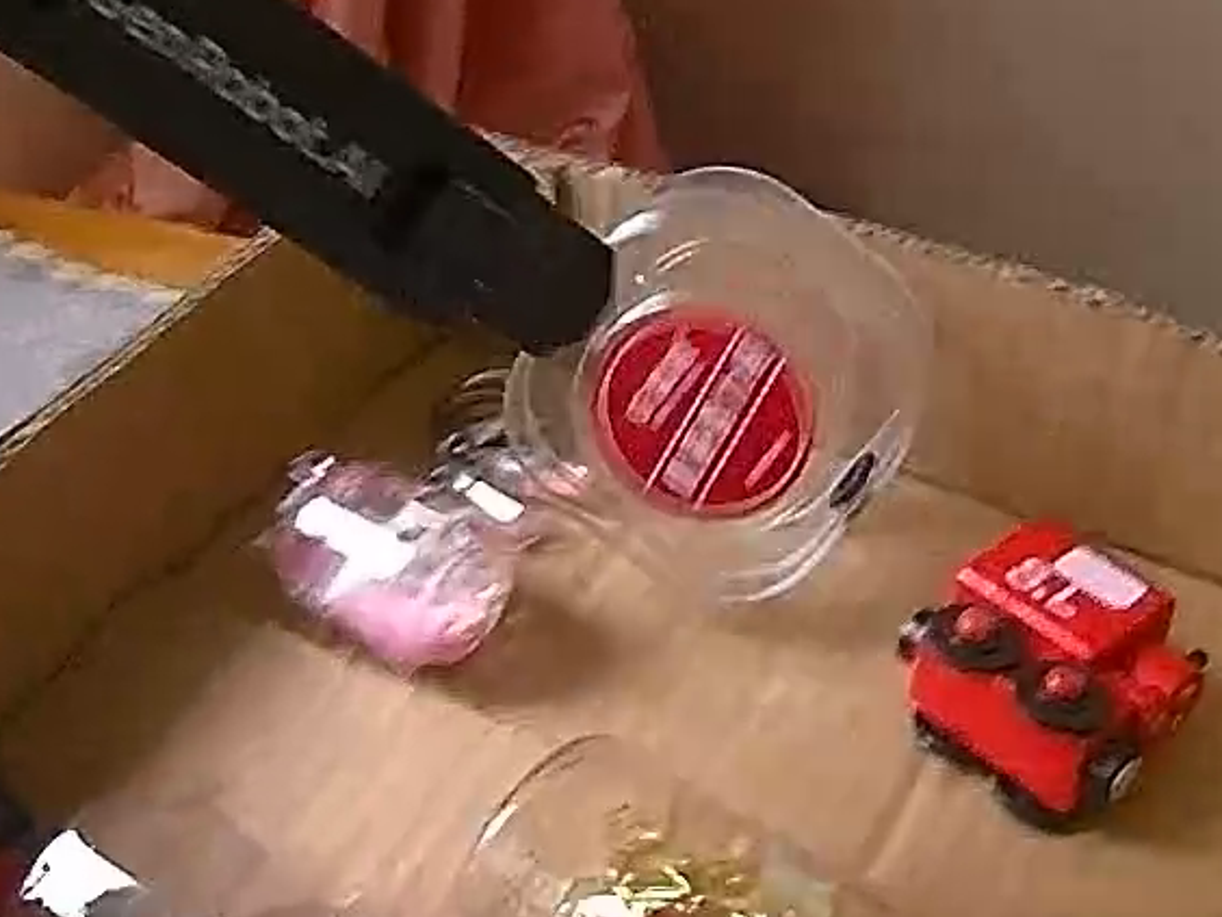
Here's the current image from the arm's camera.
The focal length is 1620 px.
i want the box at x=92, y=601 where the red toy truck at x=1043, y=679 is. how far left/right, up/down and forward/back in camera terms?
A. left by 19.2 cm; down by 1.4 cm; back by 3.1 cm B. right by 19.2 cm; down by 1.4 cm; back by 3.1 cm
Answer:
B. right by 19.2 cm; down by 1.4 cm; back by 3.1 cm
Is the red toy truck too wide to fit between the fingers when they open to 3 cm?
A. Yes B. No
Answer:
A. Yes
